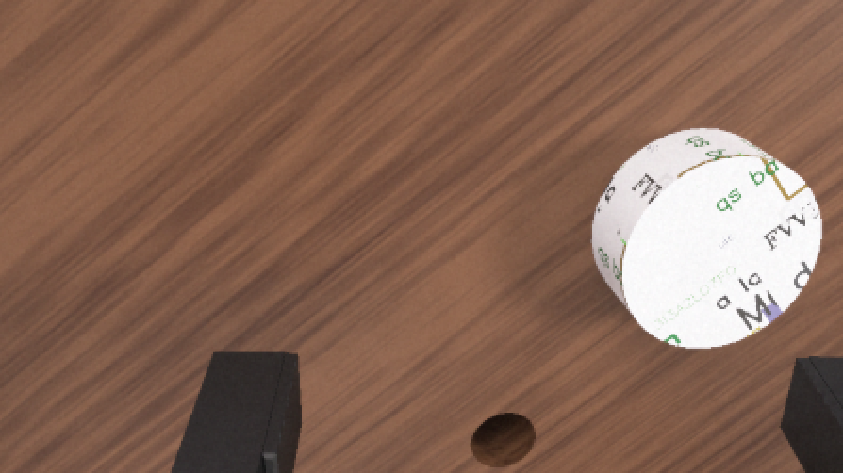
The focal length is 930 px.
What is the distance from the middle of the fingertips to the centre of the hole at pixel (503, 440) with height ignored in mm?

36 millimetres.

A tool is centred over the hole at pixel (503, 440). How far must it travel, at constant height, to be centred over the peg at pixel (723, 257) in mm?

51 millimetres.

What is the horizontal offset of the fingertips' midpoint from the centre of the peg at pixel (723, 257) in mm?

36 millimetres.

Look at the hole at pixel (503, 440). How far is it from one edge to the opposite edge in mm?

12 millimetres.

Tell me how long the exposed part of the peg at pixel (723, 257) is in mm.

13 millimetres.

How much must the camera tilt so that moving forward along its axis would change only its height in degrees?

27°.

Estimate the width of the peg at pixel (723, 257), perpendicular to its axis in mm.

33 millimetres.

